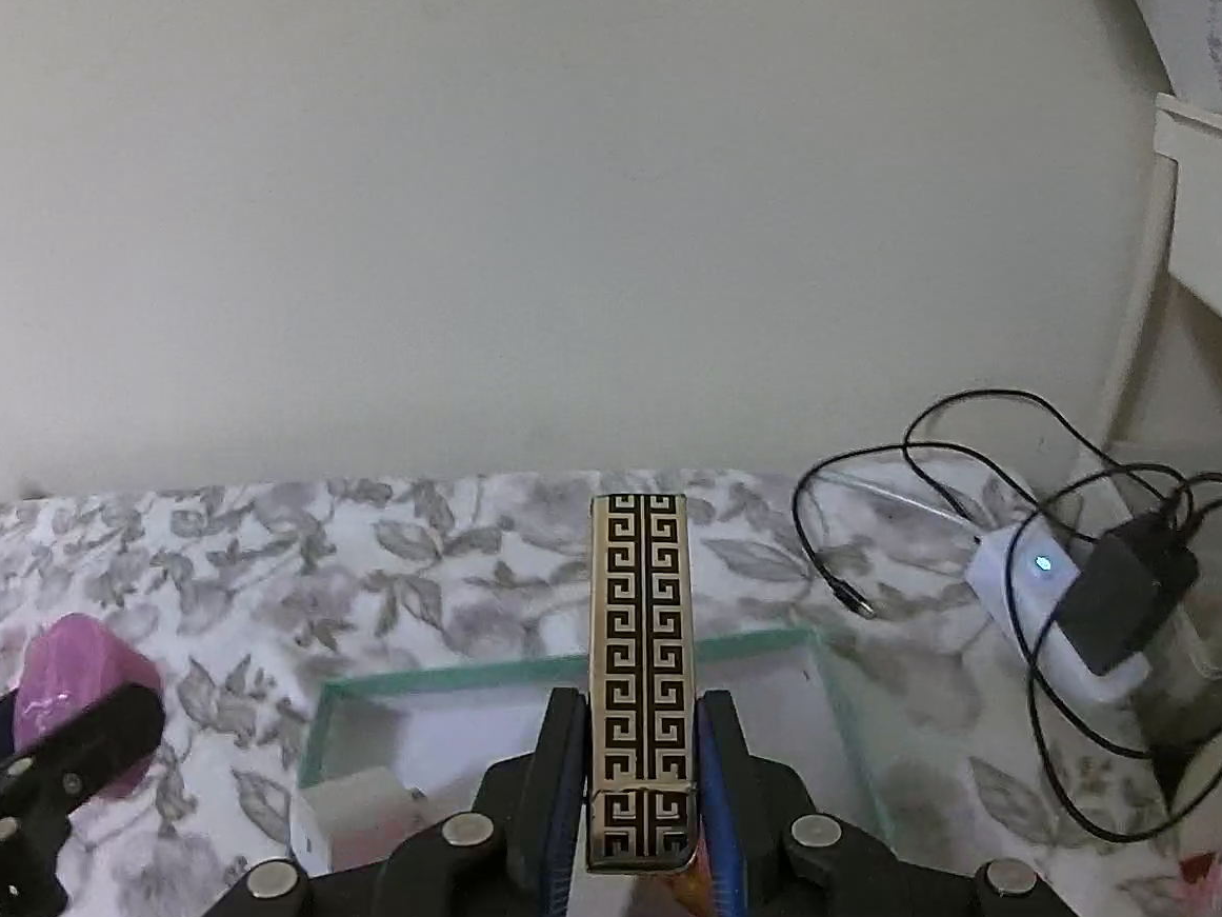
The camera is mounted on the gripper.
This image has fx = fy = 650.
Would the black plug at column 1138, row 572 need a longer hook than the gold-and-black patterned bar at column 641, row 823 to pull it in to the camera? yes
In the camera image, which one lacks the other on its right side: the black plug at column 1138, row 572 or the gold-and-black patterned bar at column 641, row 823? the black plug
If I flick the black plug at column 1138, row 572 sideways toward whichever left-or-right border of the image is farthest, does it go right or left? left
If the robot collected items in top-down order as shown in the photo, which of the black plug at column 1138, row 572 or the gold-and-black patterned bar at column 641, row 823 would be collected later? the gold-and-black patterned bar
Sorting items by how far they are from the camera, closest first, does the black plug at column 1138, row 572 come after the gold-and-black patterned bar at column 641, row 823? yes
